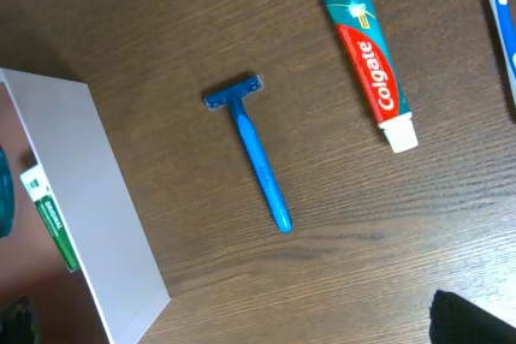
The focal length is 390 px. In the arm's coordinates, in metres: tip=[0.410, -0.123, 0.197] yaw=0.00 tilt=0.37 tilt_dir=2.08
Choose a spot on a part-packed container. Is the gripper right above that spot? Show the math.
Part-packed container: at (119, 224)
Going straight down, the gripper lands at: (274, 195)
Error right in the picture ≈ -0.112 m
Error up in the picture ≈ -0.023 m
Picture right, in the arm's axes = (cos(yaw), sin(yaw)) = (cos(0.00), sin(0.00)) = (1.000, 0.000)
Picture up, in the arm's axes = (-sin(yaw), cos(yaw)) = (0.000, 1.000)
Move = error right × picture right + error up × picture up = -0.112 × (1.000, 0.000) + (-0.023) × (0.000, 1.000) = (-0.112, -0.023) m
New position = tip + move = (0.410, -0.123) + (-0.112, -0.023) = (0.298, -0.146) m
Length of the move = √((-0.112)² + (-0.023)²) = 0.114 m
Lined up (within 0.02 m)? 0.114 ≥ 0.02, so no
